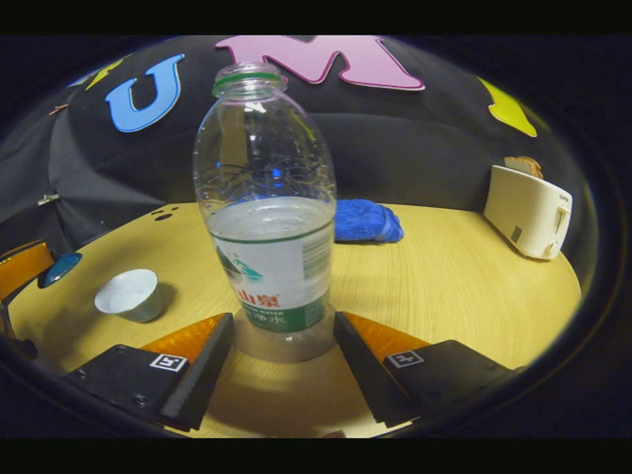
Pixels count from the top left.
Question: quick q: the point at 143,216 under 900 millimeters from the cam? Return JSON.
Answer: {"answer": true}

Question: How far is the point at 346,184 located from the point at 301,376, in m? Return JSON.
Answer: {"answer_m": 0.413}

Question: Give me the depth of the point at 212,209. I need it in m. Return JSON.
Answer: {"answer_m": 0.079}

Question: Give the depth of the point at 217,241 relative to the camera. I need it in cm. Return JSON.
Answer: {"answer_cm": 8.7}

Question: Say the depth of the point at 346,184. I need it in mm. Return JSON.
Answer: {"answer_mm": 430}

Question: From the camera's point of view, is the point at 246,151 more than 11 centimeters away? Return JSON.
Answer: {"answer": false}

